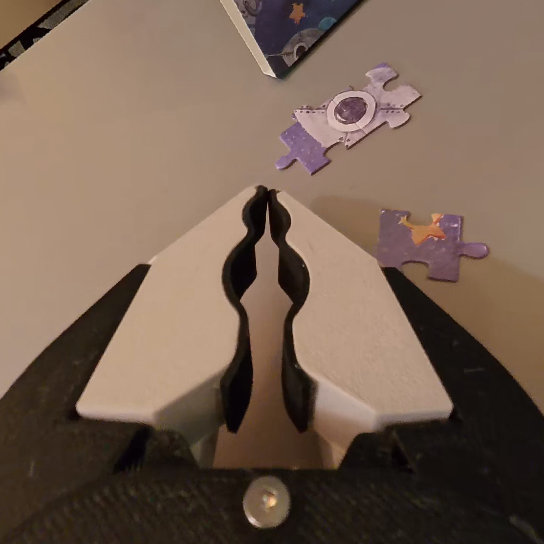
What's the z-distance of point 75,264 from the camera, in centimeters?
19.3
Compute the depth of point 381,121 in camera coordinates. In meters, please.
0.172
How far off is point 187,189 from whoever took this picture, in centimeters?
18.9
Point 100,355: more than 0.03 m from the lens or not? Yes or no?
yes
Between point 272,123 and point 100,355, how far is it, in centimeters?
14.6
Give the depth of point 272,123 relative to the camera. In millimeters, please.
187
